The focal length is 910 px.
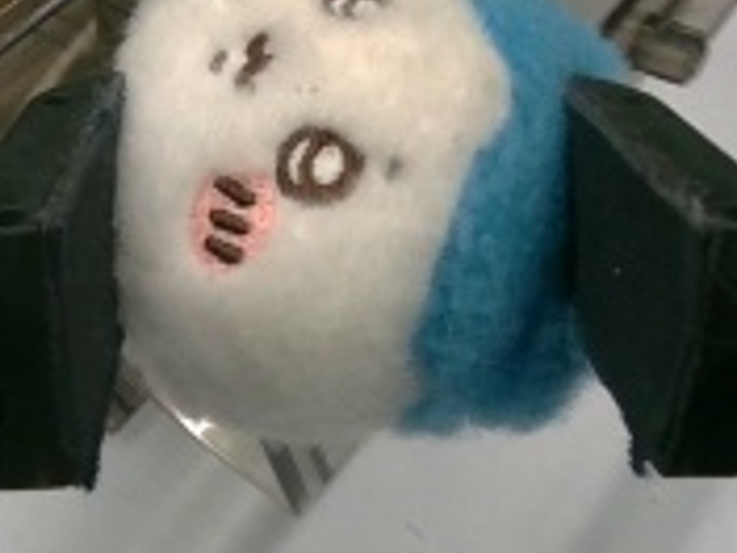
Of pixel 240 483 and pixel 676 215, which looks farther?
pixel 240 483

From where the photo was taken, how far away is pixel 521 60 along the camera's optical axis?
0.104 m

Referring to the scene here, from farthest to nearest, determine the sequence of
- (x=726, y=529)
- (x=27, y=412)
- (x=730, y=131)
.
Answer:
(x=730, y=131)
(x=726, y=529)
(x=27, y=412)

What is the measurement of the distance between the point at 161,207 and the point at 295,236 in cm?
1.5

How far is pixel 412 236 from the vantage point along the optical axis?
97 millimetres

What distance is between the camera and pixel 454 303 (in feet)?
0.324

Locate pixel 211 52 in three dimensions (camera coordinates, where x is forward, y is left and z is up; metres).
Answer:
(0.099, 0.018, 0.025)

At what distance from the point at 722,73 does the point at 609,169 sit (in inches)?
7.57

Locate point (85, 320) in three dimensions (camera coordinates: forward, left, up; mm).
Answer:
(85, 27, -4)

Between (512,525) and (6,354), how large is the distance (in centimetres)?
14.5

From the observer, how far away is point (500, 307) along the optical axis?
0.100 m

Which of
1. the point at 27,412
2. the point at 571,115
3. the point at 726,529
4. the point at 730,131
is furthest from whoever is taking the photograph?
the point at 730,131

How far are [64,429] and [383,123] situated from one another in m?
0.044

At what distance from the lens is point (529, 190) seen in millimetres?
101

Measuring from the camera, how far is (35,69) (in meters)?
0.160

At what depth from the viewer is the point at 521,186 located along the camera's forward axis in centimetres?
10.1

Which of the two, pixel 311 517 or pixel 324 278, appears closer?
pixel 324 278

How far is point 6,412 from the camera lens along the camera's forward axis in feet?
0.262

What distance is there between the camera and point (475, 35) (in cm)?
10.2

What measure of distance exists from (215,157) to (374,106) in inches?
0.70

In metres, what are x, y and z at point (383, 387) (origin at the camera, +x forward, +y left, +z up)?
(0.102, -0.001, -0.012)

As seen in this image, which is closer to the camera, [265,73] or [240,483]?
[265,73]

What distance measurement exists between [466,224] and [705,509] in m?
0.127
